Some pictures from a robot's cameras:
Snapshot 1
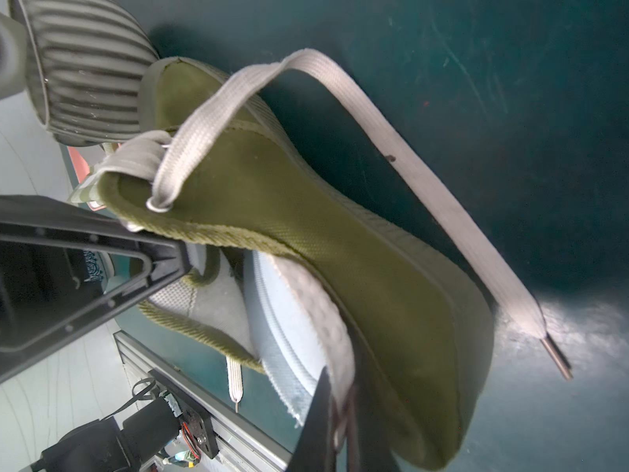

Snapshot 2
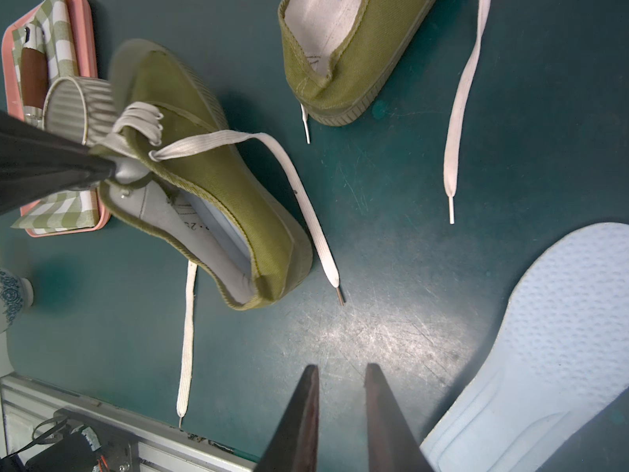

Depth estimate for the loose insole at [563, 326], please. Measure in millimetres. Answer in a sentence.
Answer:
From the viewpoint of this photo, the loose insole at [563, 326] is 181 mm away.
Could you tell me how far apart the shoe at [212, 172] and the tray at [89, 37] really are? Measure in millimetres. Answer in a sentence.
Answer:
Taking depth into account, the shoe at [212, 172] and the tray at [89, 37] are 340 mm apart.
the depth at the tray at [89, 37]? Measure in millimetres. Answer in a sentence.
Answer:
From where the picture was taken, the tray at [89, 37] is about 370 mm away.
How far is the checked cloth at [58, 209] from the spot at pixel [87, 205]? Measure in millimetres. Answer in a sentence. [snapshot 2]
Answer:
Going straight from the checked cloth at [58, 209] to the spot at pixel [87, 205] covers 62 mm.
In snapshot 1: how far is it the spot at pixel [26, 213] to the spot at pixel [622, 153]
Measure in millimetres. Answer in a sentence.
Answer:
Taking depth into account, the spot at pixel [26, 213] and the spot at pixel [622, 153] are 213 mm apart.
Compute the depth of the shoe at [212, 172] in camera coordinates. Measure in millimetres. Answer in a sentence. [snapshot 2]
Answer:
The shoe at [212, 172] is at a depth of 208 mm.
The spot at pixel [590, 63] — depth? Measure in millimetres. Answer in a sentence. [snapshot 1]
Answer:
The spot at pixel [590, 63] sits 80 mm from the camera.
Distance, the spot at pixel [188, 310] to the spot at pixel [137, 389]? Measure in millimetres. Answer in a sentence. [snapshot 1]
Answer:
The spot at pixel [188, 310] and the spot at pixel [137, 389] sit about 519 mm from each other.
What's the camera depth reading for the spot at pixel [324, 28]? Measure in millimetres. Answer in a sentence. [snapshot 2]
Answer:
The spot at pixel [324, 28] is at a depth of 195 mm.
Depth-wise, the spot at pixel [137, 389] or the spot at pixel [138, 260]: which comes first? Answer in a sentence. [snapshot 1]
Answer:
From the camera's viewpoint, the closer of the spot at pixel [137, 389] and the spot at pixel [138, 260] is the spot at pixel [138, 260].
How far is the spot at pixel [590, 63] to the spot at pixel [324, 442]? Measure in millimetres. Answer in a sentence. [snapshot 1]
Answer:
The distance of the spot at pixel [590, 63] from the spot at pixel [324, 442] is about 135 mm.
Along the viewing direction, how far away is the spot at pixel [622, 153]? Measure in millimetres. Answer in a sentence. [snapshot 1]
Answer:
The distance from the camera to the spot at pixel [622, 153] is 81 mm.
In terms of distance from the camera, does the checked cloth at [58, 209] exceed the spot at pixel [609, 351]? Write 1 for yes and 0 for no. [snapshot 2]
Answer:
1
